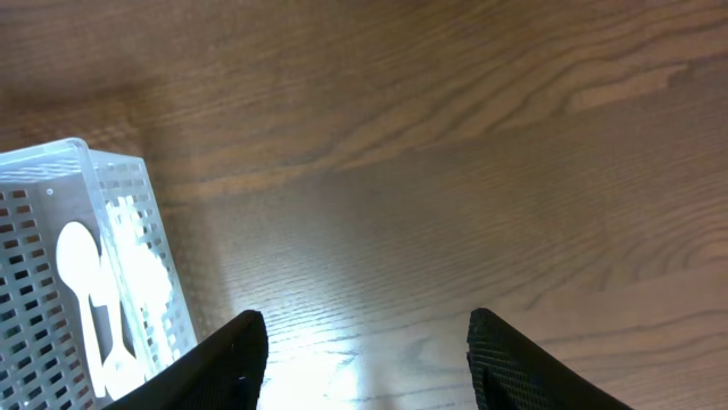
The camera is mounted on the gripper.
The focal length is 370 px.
Taken left-right from the claw, the white spoon located at <76, 254> is located 264 mm left.
In the gripper's forward direction, the gap from the tips to the white spoon located at <76, 254> measures 214 mm.
